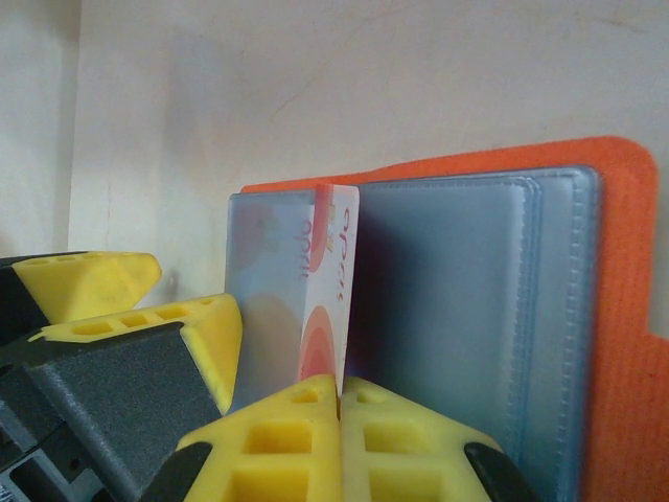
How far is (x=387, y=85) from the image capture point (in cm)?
11.7

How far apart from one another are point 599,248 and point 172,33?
267 mm

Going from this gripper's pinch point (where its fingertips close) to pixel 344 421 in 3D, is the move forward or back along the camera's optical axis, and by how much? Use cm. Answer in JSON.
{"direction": "back", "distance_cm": 2.3}

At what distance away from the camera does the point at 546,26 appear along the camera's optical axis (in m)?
0.08

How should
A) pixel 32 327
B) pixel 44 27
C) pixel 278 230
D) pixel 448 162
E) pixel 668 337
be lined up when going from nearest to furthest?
pixel 668 337 < pixel 448 162 < pixel 278 230 < pixel 32 327 < pixel 44 27

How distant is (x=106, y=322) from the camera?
122mm

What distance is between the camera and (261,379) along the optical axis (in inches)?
5.77

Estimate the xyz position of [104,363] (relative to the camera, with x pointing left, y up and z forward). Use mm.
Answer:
(59, -29, 105)

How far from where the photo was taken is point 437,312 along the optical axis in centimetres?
9.0

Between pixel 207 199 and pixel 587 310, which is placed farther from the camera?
pixel 207 199

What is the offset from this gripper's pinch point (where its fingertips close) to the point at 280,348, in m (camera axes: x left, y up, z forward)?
(0.019, 0.001, 0.042)

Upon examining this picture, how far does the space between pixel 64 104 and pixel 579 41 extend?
24.52 inches

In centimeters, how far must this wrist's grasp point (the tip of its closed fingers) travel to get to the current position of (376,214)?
4.5

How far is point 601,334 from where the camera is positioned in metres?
0.07

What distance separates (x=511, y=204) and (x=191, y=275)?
17.7 centimetres

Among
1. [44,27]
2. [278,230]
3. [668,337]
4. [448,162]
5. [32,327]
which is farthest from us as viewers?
[44,27]

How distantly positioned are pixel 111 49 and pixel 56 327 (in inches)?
13.74

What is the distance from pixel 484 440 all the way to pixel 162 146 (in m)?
0.25

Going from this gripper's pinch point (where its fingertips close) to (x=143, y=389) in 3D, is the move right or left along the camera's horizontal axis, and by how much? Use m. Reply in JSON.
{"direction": "left", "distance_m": 0.054}

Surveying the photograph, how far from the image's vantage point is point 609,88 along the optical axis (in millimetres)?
75

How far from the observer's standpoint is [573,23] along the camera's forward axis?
0.08 meters

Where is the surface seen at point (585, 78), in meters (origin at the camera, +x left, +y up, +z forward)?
(-0.049, 0.033, 0.078)

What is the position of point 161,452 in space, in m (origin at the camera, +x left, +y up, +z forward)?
(0.050, -0.058, 0.118)

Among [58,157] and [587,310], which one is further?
[58,157]

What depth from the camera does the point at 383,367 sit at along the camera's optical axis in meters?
0.10

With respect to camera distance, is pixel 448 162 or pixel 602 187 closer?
pixel 602 187
